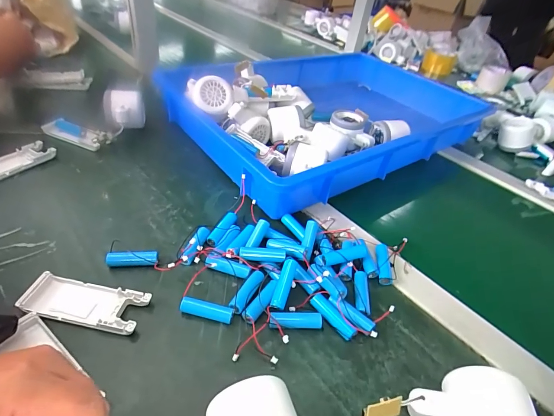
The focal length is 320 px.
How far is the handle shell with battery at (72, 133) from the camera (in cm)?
50.4
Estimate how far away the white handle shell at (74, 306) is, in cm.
29.7
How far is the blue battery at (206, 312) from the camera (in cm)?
30.5
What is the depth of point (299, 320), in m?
0.301
